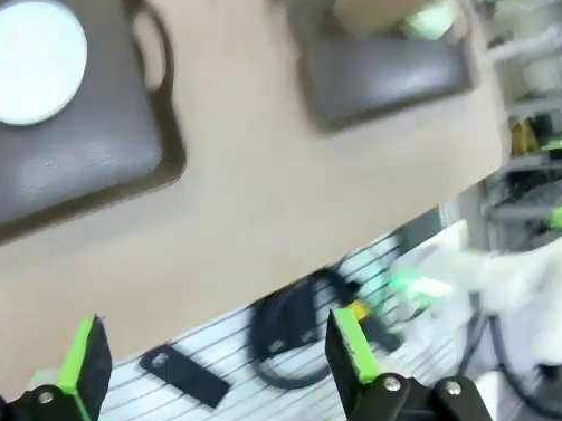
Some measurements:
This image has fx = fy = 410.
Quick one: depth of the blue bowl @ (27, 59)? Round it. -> 29 centimetres
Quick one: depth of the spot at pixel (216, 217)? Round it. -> 45 centimetres
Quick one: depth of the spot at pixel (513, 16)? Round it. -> 226 centimetres
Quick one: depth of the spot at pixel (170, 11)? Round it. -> 42 centimetres
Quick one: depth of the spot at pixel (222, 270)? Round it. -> 46 centimetres
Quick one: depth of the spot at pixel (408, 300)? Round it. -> 80 centimetres
